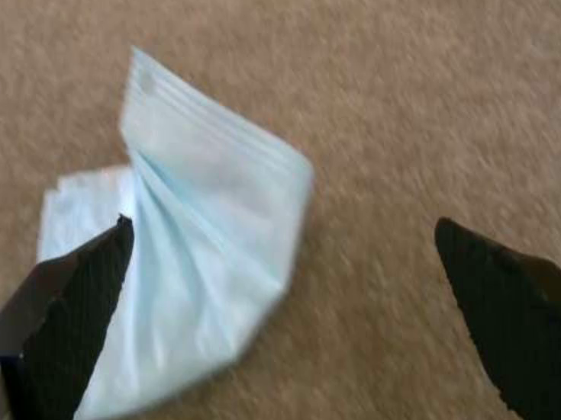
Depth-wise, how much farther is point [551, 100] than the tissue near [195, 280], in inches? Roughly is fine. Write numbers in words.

three inches

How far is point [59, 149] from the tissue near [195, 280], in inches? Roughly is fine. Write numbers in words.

five inches

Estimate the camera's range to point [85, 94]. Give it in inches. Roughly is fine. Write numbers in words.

nine inches

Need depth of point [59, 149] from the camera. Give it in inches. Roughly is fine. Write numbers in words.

eight inches

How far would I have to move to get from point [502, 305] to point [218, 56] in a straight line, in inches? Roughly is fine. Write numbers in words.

eight inches

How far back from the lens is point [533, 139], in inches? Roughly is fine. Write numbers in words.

eight inches

